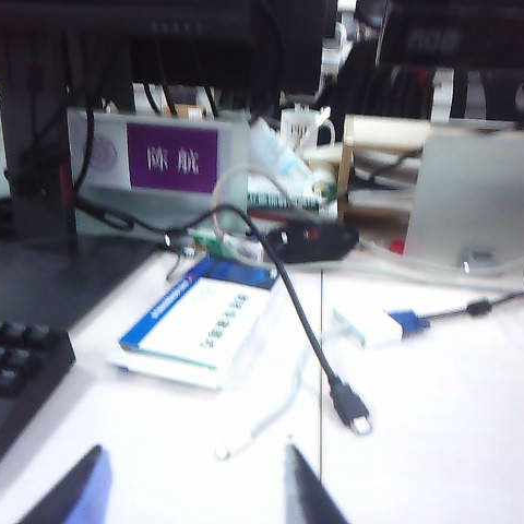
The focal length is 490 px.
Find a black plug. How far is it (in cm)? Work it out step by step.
Location: (348, 404)
Opposite edges: (331, 380), (367, 433)
Size in pixels = sqrt((367 - 331)^2 + (433 - 380)^2) = 64 px
Physical size: about 4.6 cm
Distance from the camera = focal length * physical size / size in pixels = 490 * 4.6 / 64 = 35.2 cm
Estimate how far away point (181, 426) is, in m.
0.364
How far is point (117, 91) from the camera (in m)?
0.635
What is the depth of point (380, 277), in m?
0.580
